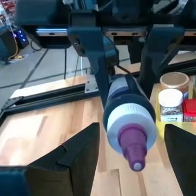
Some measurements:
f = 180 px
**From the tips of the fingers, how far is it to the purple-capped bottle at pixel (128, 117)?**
1.9 centimeters

